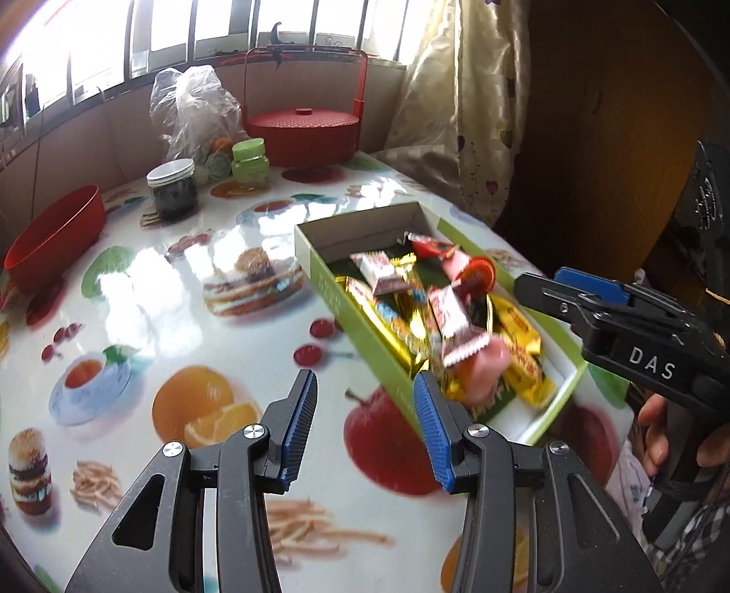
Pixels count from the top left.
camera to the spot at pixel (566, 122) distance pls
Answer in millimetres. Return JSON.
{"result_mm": 545}
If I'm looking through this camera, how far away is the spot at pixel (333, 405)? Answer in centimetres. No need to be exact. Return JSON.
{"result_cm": 17}
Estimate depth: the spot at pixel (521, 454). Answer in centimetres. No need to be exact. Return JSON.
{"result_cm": 7}
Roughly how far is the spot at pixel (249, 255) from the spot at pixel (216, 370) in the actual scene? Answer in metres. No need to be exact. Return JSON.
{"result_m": 0.13}
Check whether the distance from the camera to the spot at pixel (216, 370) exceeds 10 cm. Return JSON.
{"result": true}
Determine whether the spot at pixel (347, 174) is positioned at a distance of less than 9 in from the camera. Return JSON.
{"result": false}
